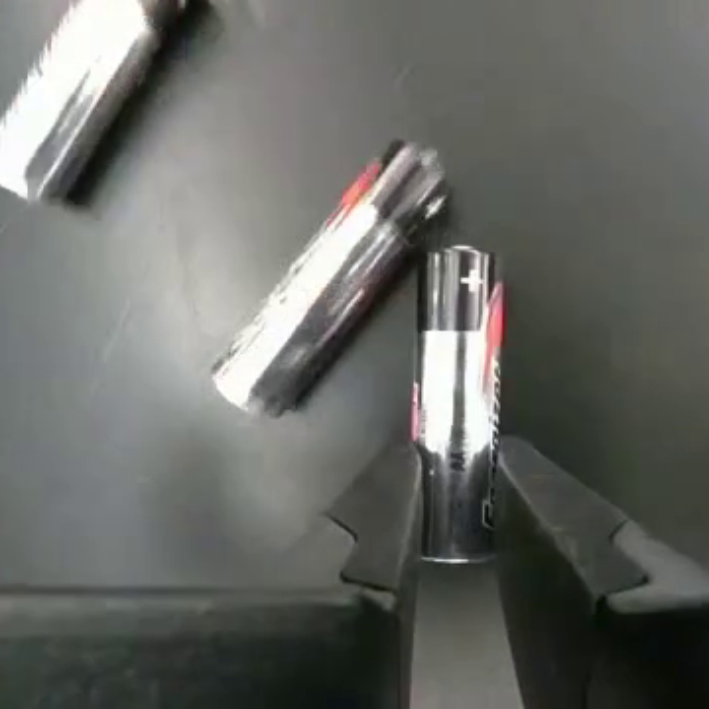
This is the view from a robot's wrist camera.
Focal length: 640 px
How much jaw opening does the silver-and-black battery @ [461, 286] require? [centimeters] 1.4 cm
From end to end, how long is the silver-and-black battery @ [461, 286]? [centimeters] 5.0 cm
